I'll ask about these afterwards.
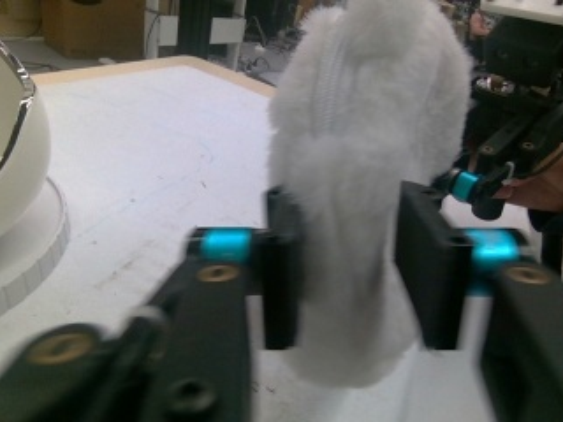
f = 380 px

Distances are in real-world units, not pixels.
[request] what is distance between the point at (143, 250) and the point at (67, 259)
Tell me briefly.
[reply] It's about 40 millimeters.
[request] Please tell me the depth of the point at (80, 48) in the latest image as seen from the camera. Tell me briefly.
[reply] Approximately 2367 millimeters.
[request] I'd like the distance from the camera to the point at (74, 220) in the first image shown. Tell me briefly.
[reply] Estimated at 252 millimeters.
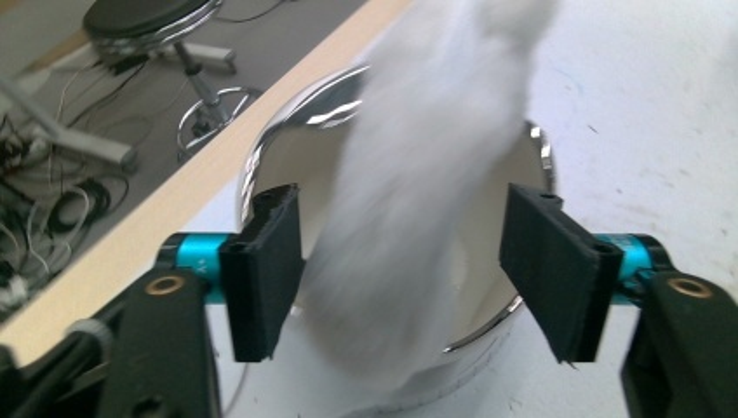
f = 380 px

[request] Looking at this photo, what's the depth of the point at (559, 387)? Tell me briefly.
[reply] Roughly 182 millimeters from the viewpoint.
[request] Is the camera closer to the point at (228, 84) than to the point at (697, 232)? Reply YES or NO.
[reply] NO.
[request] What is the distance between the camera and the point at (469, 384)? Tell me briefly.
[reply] Estimated at 189 millimeters.
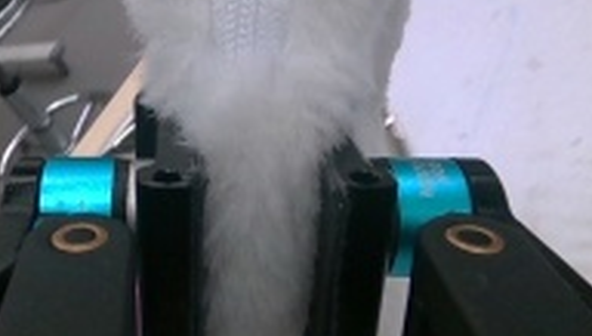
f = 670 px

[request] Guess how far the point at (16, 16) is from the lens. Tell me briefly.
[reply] I'd estimate 993 millimeters.
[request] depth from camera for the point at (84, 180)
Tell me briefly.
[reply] Depth: 92 millimeters.
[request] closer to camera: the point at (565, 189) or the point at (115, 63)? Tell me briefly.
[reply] The point at (565, 189) is the nearer one.
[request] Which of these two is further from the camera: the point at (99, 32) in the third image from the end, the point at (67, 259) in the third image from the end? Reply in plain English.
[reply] The point at (99, 32) in the third image from the end.
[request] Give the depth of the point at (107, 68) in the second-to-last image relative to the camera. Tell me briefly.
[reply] It's 1753 millimeters away.
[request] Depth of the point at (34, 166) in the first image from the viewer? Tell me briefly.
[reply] 179 millimeters.
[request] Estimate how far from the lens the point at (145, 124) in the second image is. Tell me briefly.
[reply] Estimated at 1461 millimeters.
